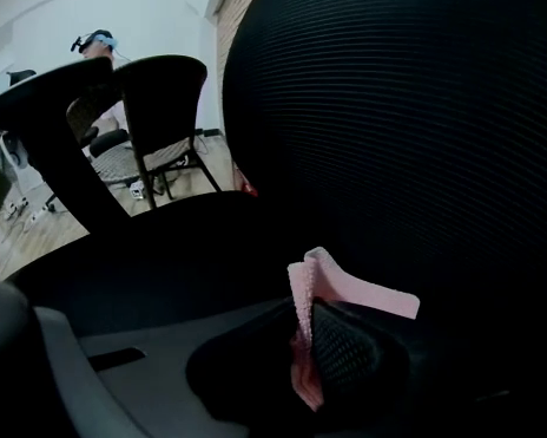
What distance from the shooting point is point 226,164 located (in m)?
1.489

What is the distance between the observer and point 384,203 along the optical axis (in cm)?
10.5

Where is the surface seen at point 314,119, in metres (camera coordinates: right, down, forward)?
(0.027, -0.071, 0.114)

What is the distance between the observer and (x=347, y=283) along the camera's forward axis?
0.385 feet

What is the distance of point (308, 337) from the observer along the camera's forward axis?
0.099 meters

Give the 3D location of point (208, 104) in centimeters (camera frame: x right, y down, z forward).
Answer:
(-89.2, -145.1, 203.4)

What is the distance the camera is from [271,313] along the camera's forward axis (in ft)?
0.285

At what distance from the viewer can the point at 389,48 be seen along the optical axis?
52 millimetres

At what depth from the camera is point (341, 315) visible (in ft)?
0.251

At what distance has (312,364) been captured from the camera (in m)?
0.100

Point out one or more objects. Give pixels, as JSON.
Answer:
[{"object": "cloth", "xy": [325, 294]}]
